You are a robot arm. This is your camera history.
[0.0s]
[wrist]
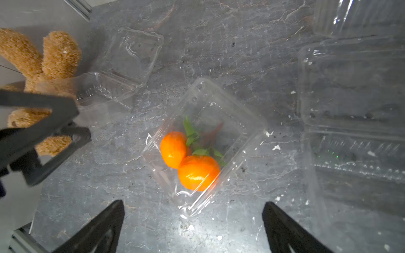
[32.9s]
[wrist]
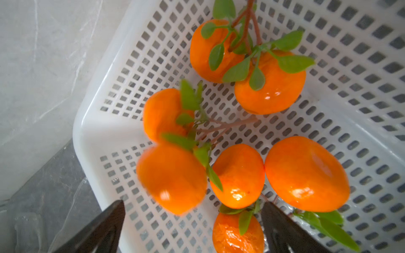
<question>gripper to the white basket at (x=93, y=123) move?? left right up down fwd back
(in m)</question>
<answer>0.116 left, then 0.019 up, then 0.083 forward</answer>
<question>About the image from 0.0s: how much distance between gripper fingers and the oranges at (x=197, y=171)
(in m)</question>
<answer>0.102</answer>
